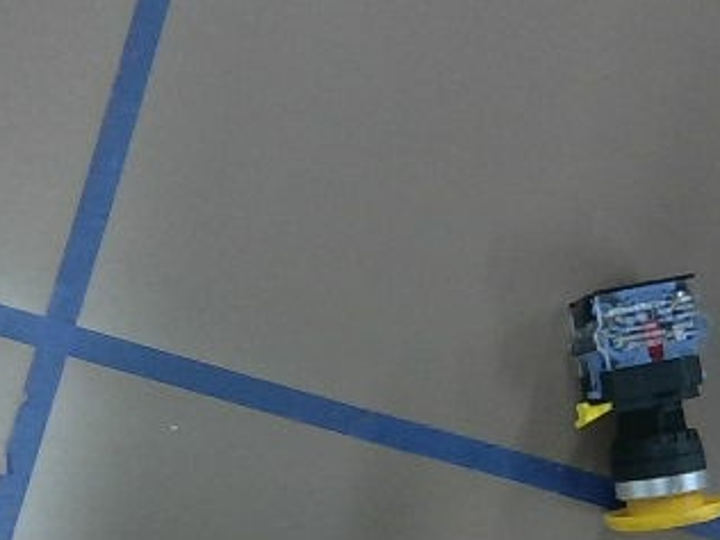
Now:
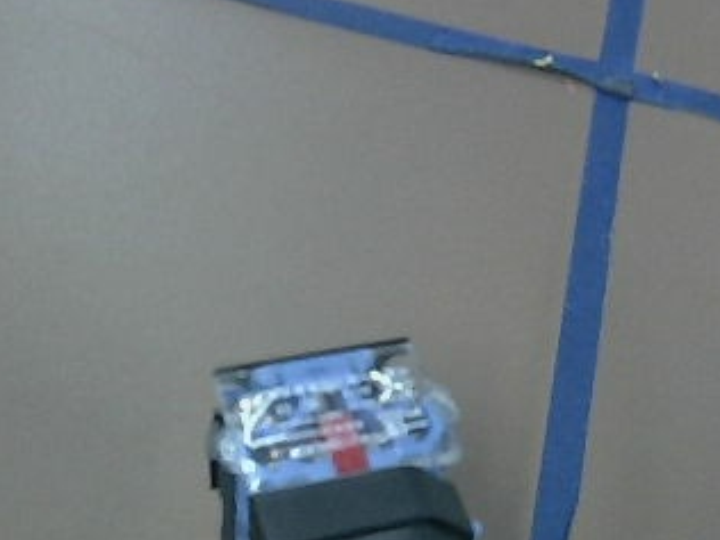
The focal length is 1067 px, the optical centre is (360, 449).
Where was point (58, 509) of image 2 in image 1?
[533, 185]
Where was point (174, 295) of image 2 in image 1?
[613, 30]
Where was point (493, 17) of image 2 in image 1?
out of view
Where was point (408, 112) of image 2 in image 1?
out of view
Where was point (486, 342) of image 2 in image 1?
out of view
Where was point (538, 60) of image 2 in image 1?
out of view
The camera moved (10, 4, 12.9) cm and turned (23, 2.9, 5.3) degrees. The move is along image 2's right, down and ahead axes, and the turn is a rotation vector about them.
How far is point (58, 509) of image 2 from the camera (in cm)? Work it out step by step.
Match in image 1: (533, 185)
Lens distortion: small
Without the rotation = (533, 185) rotated by (-23, -2.9, -5.3) degrees = (470, 608)
Parallax in x = 470 - 58 = 412 px
Pixels from centre = 470 - 360 = 110 px
Depth = (focal length * move right - pixels from centre * move ahead) / parallax = (1067 * 10 - 110 * 12.9) / 412 = (10670 - 1419) / 412 = 9251 / 412 = 22.5 cm
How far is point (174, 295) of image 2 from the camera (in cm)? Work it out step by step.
Match in image 1: (613, 30)
Lens distortion: small
Without the rotation = (613, 30) rotated by (-23, -2.9, -5.3) degrees = (523, 462)
Parallax in x = 523 - 174 = 349 px
Pixels from centre = 523 - 360 = 163 px
Depth = (focal length * move right - pixels from centre * move ahead) / parallax = (1067 * 10 - 163 * 12.9) / 349 = (10670 - 2102.7) / 349 = 8567.3 / 349 = 24.5 cm
